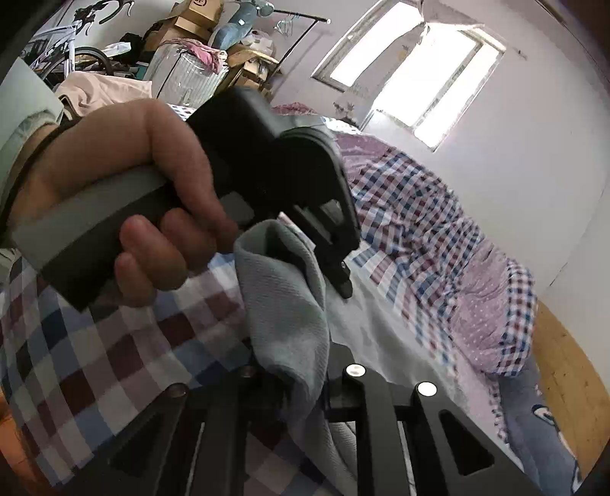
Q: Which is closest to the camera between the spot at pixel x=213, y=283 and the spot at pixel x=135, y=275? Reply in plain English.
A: Closer: the spot at pixel x=135, y=275
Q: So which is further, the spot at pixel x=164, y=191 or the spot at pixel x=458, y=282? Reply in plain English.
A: The spot at pixel x=458, y=282 sits farther back.
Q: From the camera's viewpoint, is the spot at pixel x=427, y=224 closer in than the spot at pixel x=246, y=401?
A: no
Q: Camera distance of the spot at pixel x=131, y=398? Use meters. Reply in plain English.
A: I'd say 0.098m.
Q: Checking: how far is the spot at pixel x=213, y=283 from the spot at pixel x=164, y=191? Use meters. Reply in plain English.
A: The distance is about 0.129m.
